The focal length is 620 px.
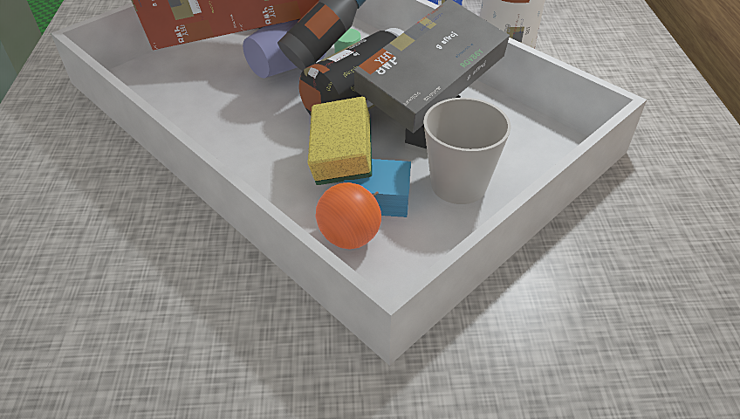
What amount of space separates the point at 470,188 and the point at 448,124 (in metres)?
0.077

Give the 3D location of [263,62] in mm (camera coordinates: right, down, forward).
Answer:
(-137, -188, 787)

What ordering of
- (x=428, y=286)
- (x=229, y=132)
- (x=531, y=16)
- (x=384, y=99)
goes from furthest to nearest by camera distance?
(x=531, y=16) → (x=229, y=132) → (x=384, y=99) → (x=428, y=286)

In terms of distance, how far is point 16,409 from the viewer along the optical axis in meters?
0.505

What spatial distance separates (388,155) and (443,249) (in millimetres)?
153

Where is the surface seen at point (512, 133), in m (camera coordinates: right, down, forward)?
(0.173, -0.091, 0.746)

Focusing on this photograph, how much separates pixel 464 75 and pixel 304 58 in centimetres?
18.8

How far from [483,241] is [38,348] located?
1.322ft

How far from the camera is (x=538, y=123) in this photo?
75.9 cm

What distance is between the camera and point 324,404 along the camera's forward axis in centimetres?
50.6

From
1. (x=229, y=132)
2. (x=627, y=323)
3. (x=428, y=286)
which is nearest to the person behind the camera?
(x=428, y=286)

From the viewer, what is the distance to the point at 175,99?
2.620 feet

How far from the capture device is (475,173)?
62.1 cm

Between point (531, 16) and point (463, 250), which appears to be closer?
point (463, 250)

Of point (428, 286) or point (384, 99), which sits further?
point (384, 99)

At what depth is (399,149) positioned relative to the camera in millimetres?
726

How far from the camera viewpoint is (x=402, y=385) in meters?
0.518

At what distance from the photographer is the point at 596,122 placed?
28.42 inches

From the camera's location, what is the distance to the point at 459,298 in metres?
0.571

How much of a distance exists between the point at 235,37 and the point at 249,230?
1.340ft

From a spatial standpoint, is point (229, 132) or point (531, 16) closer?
point (229, 132)

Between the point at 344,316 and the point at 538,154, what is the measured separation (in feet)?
1.054

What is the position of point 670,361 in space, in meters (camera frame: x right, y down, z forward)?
(0.260, 0.131, 0.532)
